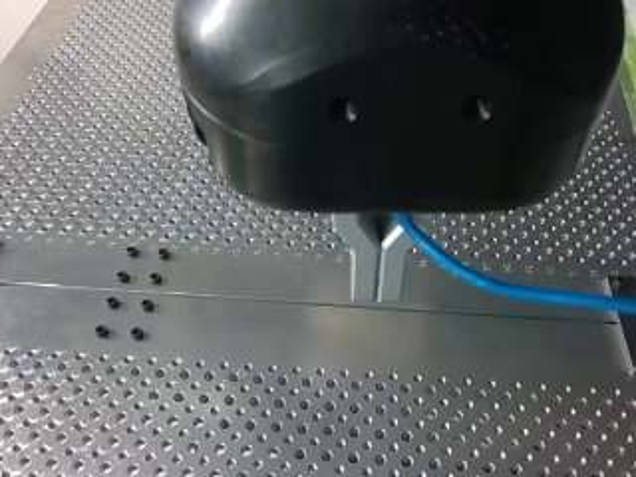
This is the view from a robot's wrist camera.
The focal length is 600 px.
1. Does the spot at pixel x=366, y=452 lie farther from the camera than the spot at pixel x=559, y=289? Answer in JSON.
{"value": false}
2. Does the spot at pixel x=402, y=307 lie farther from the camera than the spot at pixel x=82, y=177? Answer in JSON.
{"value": false}
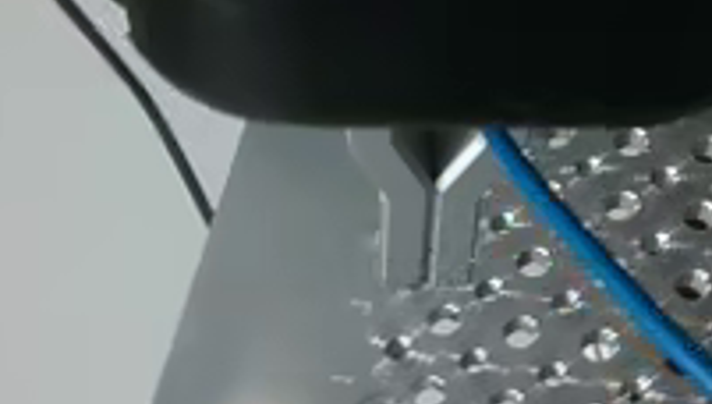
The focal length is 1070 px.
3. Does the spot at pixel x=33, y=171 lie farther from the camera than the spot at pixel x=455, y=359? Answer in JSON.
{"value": true}
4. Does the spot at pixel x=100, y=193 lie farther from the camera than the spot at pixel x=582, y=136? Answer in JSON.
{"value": true}
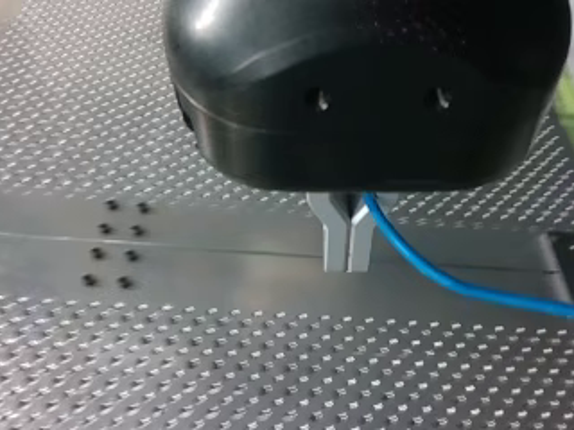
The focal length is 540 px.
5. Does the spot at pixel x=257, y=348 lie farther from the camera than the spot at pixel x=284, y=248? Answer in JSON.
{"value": false}
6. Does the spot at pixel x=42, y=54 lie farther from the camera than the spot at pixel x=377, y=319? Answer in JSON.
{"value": true}
